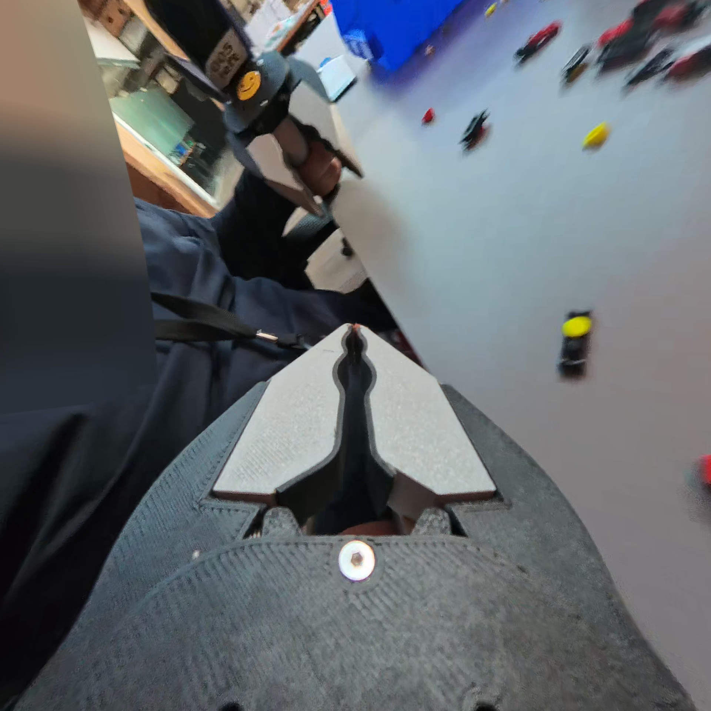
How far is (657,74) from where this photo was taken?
161 mm

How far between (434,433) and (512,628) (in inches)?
1.59

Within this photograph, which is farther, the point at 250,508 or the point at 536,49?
the point at 536,49

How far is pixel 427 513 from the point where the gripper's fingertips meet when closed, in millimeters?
105

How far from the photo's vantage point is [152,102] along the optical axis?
4969 mm

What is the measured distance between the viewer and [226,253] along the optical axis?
1.393ft

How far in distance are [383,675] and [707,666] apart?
0.334 ft

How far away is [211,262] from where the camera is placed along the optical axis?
31.9cm

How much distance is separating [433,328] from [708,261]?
10.9cm

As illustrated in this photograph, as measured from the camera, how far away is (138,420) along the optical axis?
0.188m

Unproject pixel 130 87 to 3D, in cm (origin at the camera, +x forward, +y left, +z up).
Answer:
(491.1, 369.7, 441.7)

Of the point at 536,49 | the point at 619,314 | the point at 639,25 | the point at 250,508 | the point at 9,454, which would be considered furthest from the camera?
the point at 536,49

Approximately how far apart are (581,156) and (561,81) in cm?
8.4

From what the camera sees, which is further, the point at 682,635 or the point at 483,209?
the point at 483,209

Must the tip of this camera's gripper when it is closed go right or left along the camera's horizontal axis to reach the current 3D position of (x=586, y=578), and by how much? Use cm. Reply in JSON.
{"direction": "right", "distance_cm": 4.0}

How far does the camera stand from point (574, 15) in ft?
0.741

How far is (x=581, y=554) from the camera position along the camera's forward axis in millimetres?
55

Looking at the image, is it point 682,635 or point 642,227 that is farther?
point 642,227

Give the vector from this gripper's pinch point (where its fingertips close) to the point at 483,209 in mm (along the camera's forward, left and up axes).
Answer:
(41, -84, 81)

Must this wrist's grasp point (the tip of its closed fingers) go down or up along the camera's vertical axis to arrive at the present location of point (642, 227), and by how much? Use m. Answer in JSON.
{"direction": "up", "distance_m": 0.042}

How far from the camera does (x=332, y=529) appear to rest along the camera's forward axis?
0.196 metres

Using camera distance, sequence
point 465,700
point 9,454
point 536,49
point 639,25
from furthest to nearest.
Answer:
1. point 536,49
2. point 639,25
3. point 9,454
4. point 465,700

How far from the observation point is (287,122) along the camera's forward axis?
0.276 m

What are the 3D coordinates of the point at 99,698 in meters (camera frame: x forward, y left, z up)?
(0.037, 0.032, -0.042)

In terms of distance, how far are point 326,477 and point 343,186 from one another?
1.161ft

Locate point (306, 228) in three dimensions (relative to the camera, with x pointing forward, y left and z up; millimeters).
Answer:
(443, 72, 188)

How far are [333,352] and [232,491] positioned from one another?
5.9cm
